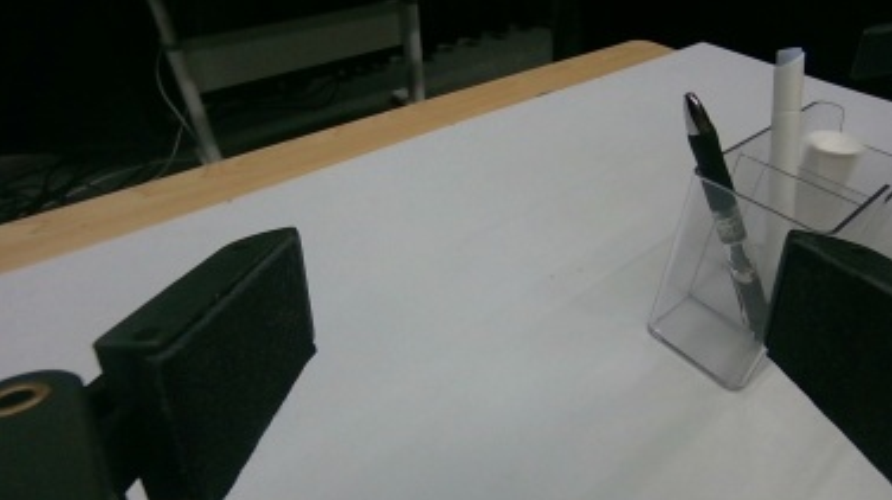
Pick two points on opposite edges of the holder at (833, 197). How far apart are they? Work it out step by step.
Actual size: about 14.7 cm
Opposite edges: (667, 344), (828, 148)
Size in the image = sqrt((828 - 667)^2 + (344 - 148)^2) = 254 px
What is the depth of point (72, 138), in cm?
154.8
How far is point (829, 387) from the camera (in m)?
0.08
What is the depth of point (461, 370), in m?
0.27
